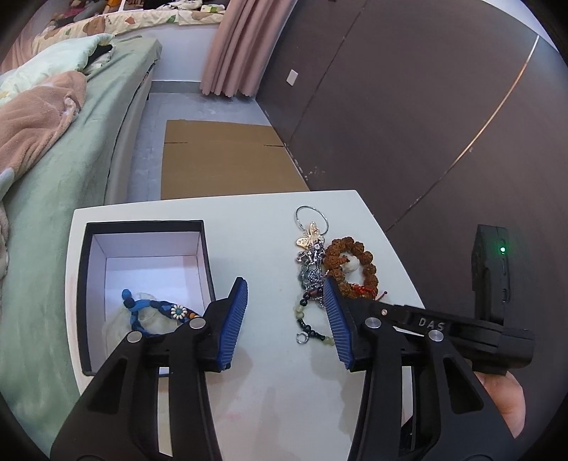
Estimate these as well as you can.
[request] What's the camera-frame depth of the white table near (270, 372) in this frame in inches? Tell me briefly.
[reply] Somewhere near 6.7 in.
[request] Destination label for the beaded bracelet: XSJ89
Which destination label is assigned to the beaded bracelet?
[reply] XSJ89
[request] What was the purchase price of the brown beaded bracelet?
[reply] The photo cannot show its price.
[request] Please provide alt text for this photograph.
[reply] A gripper with blue fingertips reaches over a white table holding an open box and beaded items in a bedroom.
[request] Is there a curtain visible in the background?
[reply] Yes, there is.
